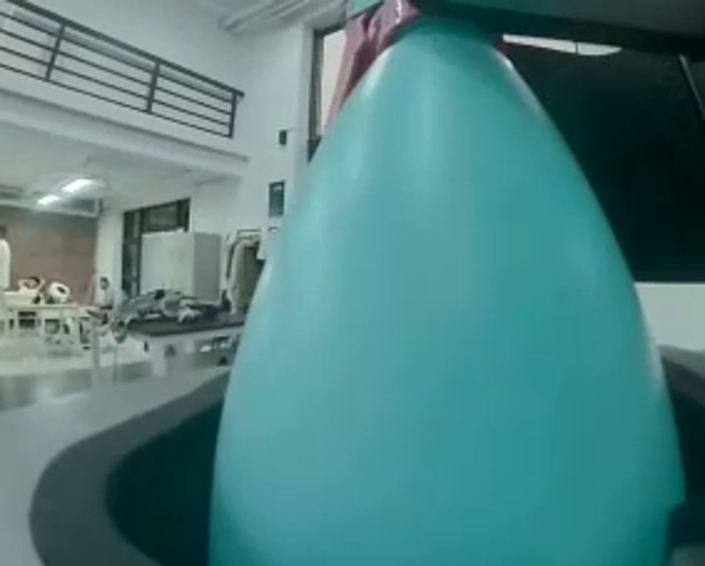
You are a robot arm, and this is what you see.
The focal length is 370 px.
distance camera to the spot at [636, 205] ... 0.08 meters
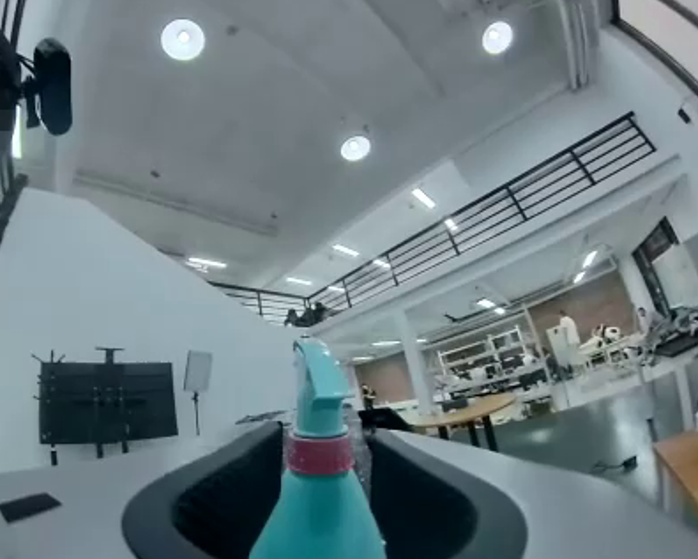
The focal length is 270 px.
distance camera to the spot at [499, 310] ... 5.21 meters
